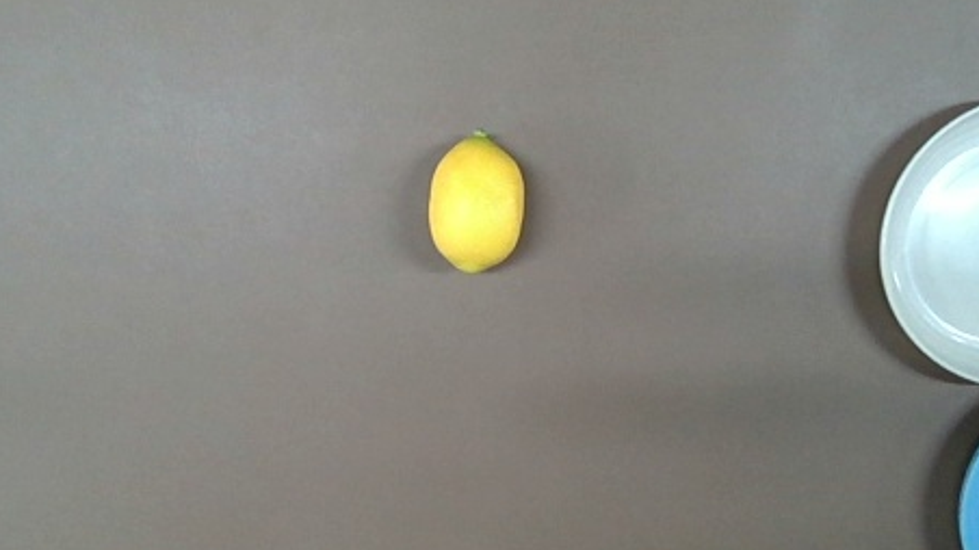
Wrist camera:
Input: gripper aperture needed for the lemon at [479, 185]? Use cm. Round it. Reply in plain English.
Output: From the image, the width of the lemon at [479, 185] is estimated at 6 cm.
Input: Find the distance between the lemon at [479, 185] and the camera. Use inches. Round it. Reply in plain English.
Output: The lemon at [479, 185] sits 21 in from the camera.
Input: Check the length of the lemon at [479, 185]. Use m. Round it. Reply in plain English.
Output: The overall length of the lemon at [479, 185] works out to 0.09 m.
